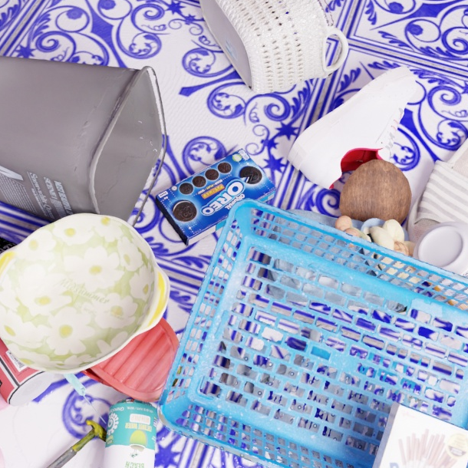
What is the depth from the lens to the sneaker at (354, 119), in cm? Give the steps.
Opposite edges: (294, 166), (417, 77)
Physical size parallel to the image plane ≈ 21.8 cm
Size in the image = √((417 − 294)² + (166 − 77)²) = 152 px
Focal length ≈ 700 px
Depth = focal length × physical size ÷ size in the image = 700 × 21.8 ÷ 152 = 100.4 cm
